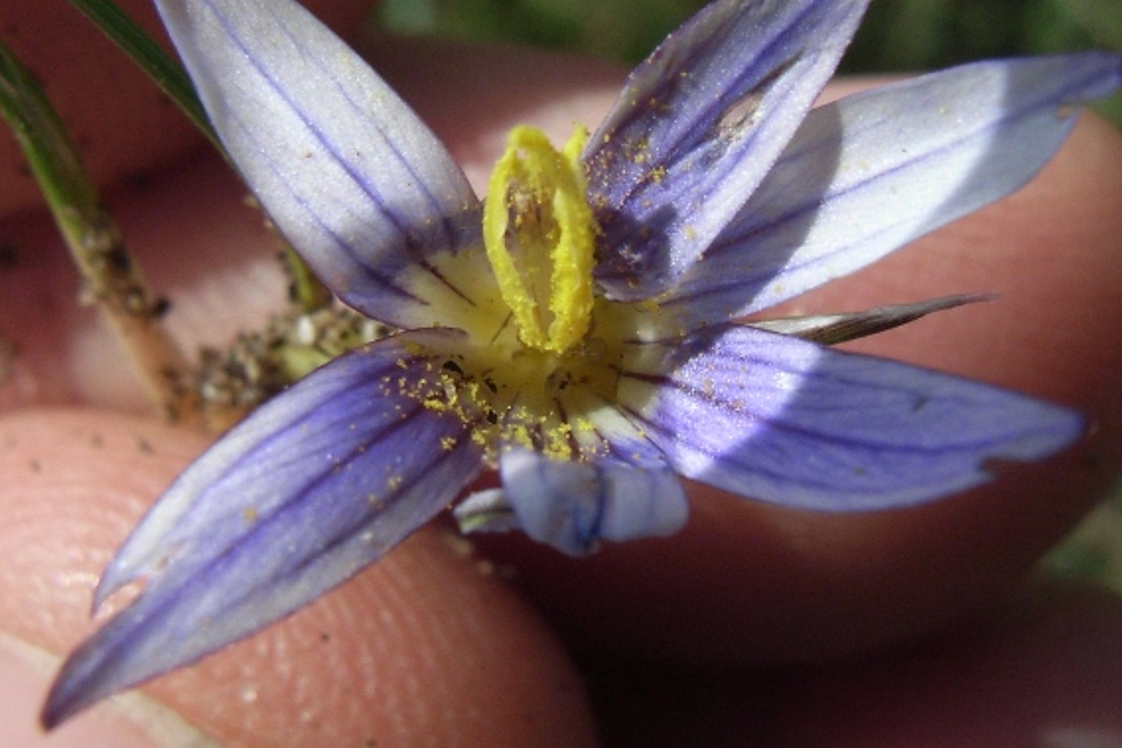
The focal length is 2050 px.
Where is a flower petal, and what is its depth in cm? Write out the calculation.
Position in the image: (829, 421)
Endpoints: (620, 397), (1073, 441)
Span in the image = √((1073 - 620)² + (441 - 397)²) = 455 px
Physical span ≈ 1.2 cm
Depth = focal length × physical span / span in the image = 2050 × 1.2 / 455 = 5.4 cm
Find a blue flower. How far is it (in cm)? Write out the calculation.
Position in the image: (572, 295)
Endpoints: (107, 571), (1117, 81)
Span in the image = √((1117 - 107)² + (571 - 81)²) = 1123 px
Physical span ≈ 3.1 cm
Depth = focal length × physical span / span in the image = 2050 × 3.1 / 1123 = 5.7 cm
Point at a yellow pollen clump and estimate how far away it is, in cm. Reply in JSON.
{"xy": [543, 239], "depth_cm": 6.1}
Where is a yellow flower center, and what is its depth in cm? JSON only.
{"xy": [531, 316], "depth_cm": 5.9}
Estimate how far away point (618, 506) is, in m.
0.052
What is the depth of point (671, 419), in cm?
5.8
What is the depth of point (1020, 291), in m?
0.076
